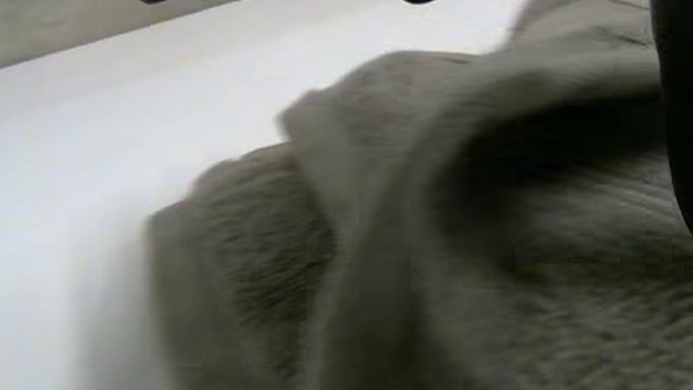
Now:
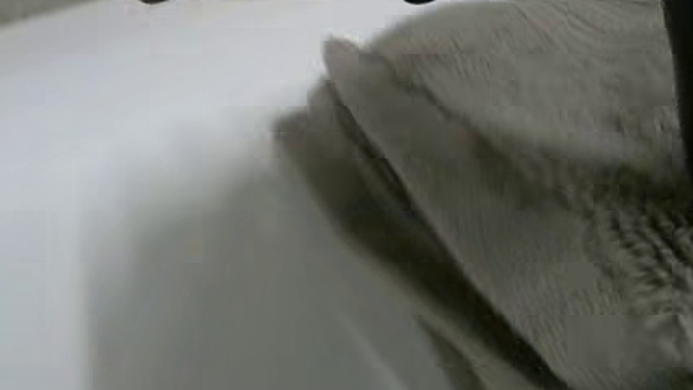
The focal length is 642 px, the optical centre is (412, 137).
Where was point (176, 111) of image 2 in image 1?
[74, 194]
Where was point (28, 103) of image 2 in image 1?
out of view
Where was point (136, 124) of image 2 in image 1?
[30, 209]
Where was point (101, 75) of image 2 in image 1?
[5, 152]
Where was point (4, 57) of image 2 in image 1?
out of view
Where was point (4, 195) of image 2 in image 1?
out of view
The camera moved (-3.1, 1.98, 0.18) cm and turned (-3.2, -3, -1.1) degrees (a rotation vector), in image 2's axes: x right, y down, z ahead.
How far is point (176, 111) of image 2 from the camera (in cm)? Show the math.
Match in image 1: (74, 194)
Lens distortion: small
Without the rotation = (74, 194) rotated by (3.2, 3, 1.1) degrees = (116, 151)
Disparity in x = 116 - 176 = -60 px
Pixels from centre = 116 - 412 = -296 px
Depth = (focal length · move right - pixels from centre · move ahead) / disparity = (642 · (-3.1) - (-296) · 0.18) / (-60) = (-1990.2 - (-53.28)) / (-60) = -1936.92 / (-60) = 32.3 cm
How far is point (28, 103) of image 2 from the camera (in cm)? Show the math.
Match in image 1: out of view, so can't triangulate
Depth ≈ 35.2 cm
